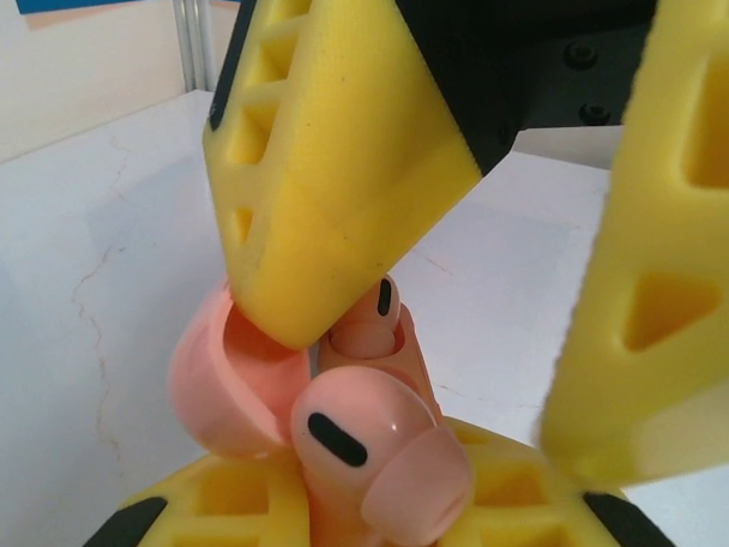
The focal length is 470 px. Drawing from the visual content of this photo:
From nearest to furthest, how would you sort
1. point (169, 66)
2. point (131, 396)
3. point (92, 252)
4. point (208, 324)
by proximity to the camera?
point (208, 324) → point (131, 396) → point (92, 252) → point (169, 66)

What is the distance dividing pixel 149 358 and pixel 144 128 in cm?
41.9

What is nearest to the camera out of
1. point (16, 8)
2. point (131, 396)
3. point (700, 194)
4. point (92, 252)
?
point (700, 194)

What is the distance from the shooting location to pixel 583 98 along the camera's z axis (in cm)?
9.8

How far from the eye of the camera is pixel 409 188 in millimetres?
87

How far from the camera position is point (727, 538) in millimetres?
235

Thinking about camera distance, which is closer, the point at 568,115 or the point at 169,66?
the point at 568,115

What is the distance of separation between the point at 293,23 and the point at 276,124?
1.7 centimetres

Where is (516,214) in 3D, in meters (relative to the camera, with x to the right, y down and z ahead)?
(0.159, -0.062, 0.492)

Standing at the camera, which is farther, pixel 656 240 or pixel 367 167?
pixel 367 167

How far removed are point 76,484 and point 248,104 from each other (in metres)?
0.240

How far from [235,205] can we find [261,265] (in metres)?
0.012

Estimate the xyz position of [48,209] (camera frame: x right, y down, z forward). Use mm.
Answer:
(-294, -60, 436)

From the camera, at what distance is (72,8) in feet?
1.868

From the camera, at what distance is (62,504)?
22.5 centimetres

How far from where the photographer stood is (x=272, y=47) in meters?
0.075

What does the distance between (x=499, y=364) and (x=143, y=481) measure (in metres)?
0.222

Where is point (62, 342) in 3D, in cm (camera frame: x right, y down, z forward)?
(-19.6, 4.5, 30.6)

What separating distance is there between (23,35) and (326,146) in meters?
0.641

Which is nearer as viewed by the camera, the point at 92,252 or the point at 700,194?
the point at 700,194

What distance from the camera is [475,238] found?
0.448m

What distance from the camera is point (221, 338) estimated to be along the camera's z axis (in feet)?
0.205

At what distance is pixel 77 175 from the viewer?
0.492m
